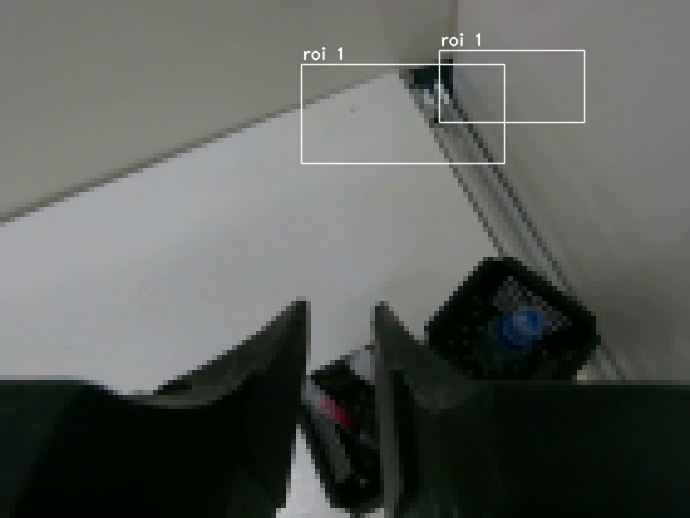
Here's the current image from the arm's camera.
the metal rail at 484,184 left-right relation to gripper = right
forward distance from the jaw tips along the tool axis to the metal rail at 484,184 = 11.4 inches
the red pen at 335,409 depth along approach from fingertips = 0.8 inches
